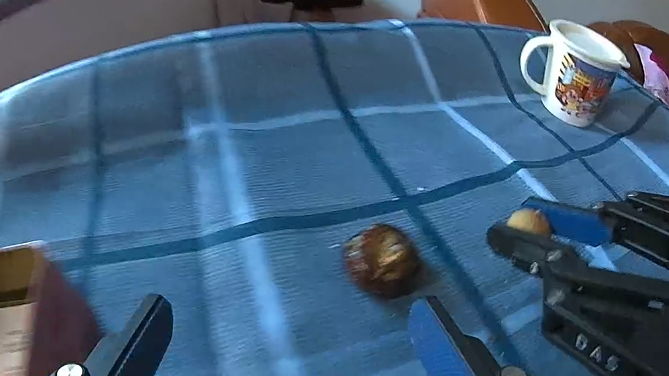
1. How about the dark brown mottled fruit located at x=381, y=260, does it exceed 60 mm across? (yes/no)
no
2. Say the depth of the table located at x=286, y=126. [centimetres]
approximately 28.1 cm
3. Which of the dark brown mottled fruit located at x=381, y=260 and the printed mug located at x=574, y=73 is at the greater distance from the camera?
the printed mug
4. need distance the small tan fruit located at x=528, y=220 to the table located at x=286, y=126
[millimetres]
approximately 190 mm
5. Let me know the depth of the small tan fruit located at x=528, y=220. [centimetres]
approximately 15.2 cm
